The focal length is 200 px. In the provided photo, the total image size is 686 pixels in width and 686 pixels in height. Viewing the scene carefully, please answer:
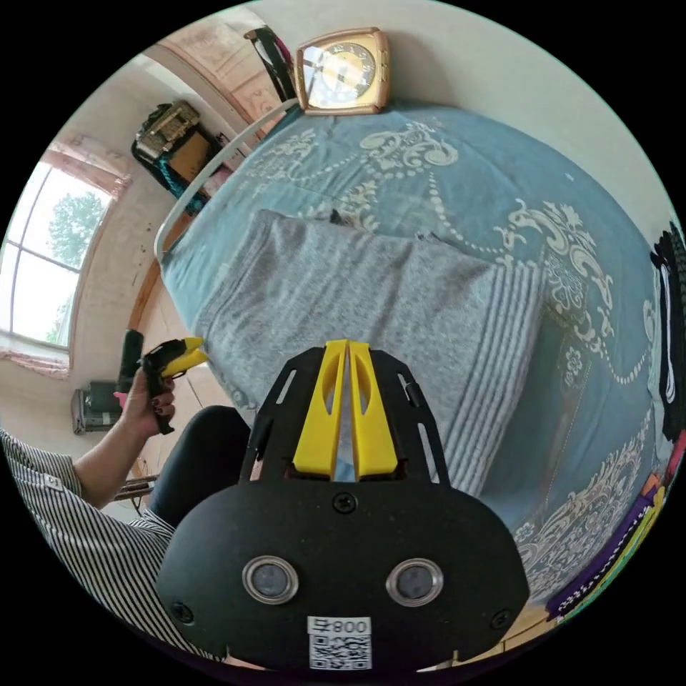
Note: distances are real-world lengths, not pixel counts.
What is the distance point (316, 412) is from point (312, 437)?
0.036 ft

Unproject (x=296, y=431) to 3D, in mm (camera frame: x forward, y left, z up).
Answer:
(68, 18, -30)

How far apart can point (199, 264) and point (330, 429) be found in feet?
1.933

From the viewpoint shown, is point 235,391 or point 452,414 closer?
point 452,414

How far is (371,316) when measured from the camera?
0.244m

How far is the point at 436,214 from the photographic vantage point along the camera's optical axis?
0.833 ft

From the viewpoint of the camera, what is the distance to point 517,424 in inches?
7.17

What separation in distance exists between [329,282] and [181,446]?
422 mm

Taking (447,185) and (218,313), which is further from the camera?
(218,313)

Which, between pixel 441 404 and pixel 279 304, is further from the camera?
pixel 279 304

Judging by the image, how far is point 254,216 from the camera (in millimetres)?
362

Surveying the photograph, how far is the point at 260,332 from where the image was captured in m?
0.300

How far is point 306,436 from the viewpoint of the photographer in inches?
2.63

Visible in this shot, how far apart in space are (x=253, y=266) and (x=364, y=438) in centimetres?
36.8

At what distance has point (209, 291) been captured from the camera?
38.6 centimetres

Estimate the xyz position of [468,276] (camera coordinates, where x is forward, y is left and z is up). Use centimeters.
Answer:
(21.2, -15.3, 8.9)

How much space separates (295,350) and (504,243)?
348 mm

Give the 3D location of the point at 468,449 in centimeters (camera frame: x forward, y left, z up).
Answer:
(19.4, -14.7, -12.0)

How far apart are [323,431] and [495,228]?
0.353 meters

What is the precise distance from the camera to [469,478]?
18.4 centimetres

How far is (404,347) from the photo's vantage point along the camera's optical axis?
0.748 feet
